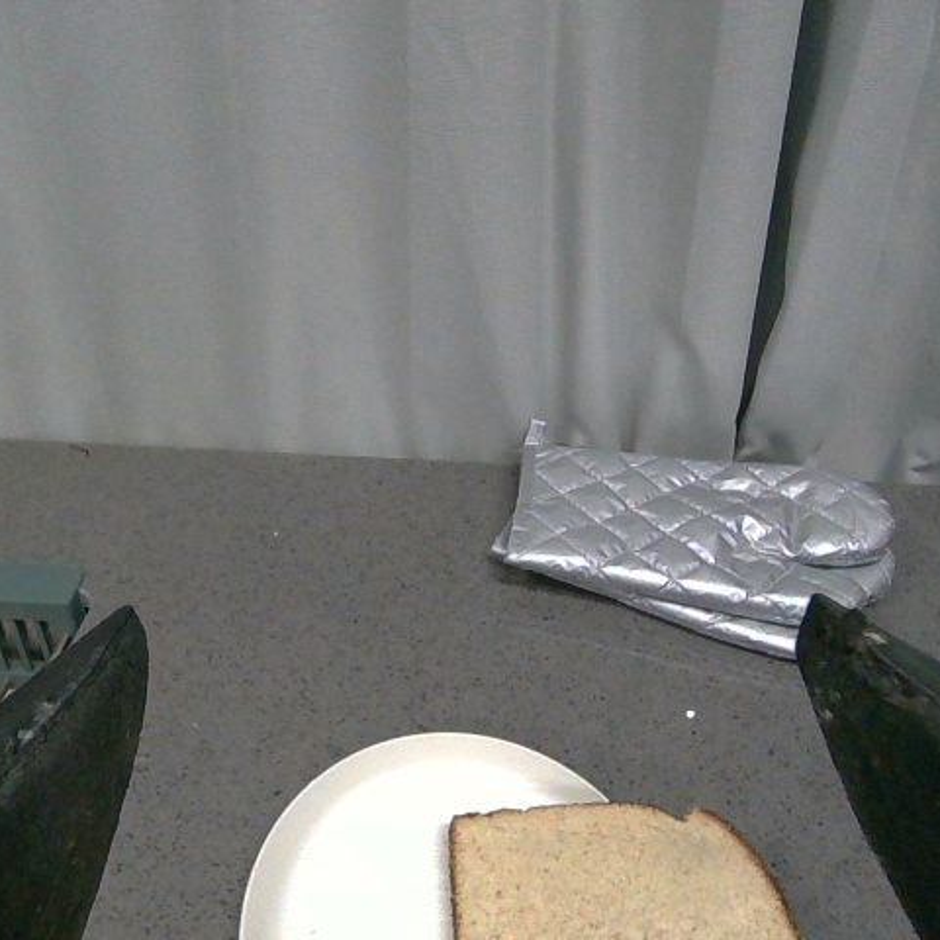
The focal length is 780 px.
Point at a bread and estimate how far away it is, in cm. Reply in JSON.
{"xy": [617, 878], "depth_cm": 33.4}
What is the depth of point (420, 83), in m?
0.509
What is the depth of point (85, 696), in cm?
8.1
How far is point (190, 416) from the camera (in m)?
0.654
